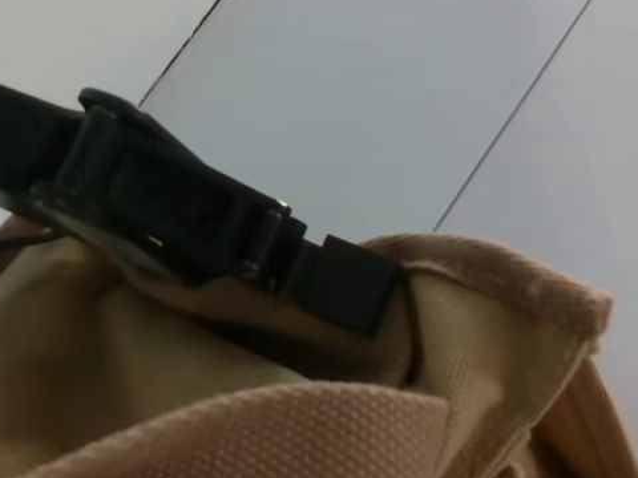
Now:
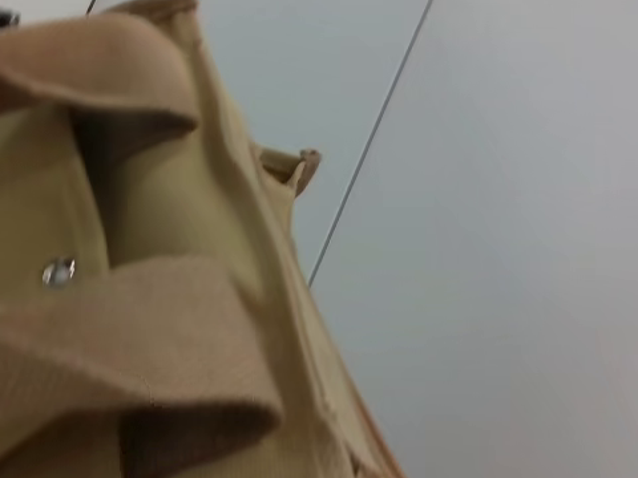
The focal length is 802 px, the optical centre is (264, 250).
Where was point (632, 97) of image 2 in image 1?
out of view
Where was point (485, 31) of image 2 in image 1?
[572, 151]
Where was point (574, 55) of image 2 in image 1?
out of view
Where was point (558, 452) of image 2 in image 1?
out of view
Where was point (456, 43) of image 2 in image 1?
[541, 157]
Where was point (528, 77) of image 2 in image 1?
[608, 205]
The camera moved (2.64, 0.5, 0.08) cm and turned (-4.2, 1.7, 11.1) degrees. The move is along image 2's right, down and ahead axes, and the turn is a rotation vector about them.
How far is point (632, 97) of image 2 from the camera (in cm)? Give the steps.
In image 1: out of view, so can't triangulate
Depth: about 56.4 cm
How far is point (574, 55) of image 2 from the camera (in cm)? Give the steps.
In image 1: out of view, so can't triangulate
Depth: about 59.3 cm
